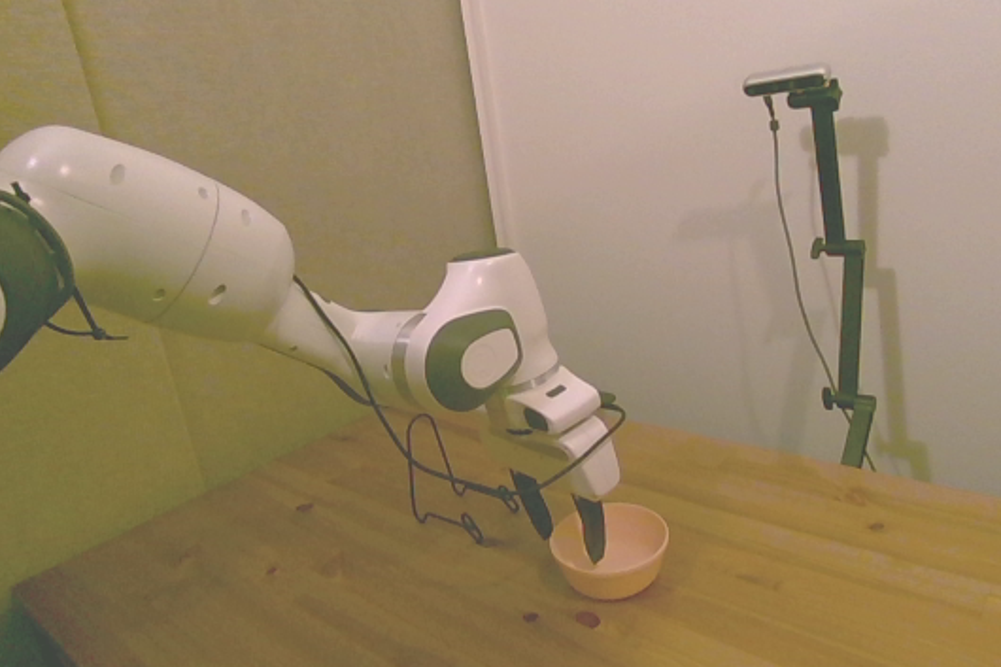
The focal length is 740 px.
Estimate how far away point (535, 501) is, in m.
0.841
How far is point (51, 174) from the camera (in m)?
0.421
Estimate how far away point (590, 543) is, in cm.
77.4
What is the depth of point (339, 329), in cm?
69.2
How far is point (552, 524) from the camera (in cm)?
85.9
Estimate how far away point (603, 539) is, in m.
0.786
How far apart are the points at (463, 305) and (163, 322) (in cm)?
25.6
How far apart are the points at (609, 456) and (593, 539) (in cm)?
11.5
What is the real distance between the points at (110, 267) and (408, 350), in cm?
25.9
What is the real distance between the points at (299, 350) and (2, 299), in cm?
30.5
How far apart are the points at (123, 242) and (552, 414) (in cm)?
39.2
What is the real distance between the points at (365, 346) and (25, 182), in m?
0.327
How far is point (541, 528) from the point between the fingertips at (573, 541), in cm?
4.3
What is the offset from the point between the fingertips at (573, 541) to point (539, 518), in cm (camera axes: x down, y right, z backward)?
-1.9, -3.8, -2.0
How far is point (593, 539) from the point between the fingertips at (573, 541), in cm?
5.8
